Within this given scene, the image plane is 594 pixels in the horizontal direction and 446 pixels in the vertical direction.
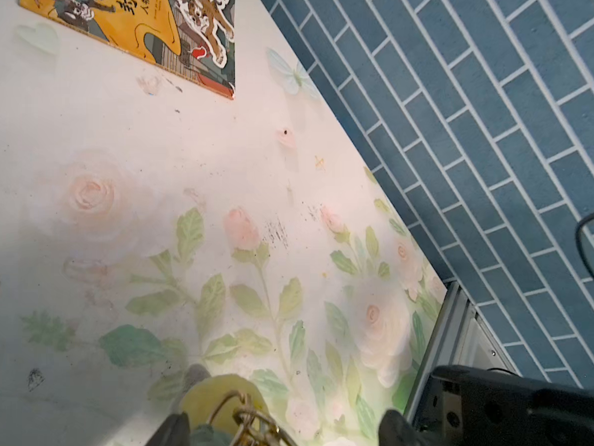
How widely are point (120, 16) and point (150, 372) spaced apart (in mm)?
348

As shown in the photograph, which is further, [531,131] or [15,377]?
[531,131]

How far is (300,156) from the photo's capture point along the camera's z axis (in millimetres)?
491

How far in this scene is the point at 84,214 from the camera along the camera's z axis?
276mm

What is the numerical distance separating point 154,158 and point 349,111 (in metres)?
0.395

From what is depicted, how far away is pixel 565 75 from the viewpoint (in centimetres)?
44.6

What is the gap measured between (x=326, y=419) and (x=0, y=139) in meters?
0.383

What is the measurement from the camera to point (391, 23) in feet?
1.733

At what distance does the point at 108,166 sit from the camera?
303 mm

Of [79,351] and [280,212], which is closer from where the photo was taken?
[79,351]

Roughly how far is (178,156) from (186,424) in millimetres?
308

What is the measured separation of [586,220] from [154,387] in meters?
0.567

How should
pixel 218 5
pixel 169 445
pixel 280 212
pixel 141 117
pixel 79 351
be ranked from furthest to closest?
pixel 218 5
pixel 280 212
pixel 141 117
pixel 79 351
pixel 169 445

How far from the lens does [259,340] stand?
0.338 metres

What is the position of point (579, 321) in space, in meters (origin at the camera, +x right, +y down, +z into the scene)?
(0.461, 0.150, 0.567)

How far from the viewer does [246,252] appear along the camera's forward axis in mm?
368

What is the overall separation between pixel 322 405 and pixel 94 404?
0.222 meters

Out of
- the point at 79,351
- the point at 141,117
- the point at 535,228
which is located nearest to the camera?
the point at 79,351

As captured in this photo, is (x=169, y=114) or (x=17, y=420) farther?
(x=169, y=114)

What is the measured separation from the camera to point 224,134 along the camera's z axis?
1.342 ft

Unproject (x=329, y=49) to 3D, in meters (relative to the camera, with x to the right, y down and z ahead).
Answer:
(0.056, -0.284, 0.596)

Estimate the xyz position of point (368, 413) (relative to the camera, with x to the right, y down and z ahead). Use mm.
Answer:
(84, 212, 399)

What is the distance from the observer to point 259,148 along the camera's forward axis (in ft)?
1.441
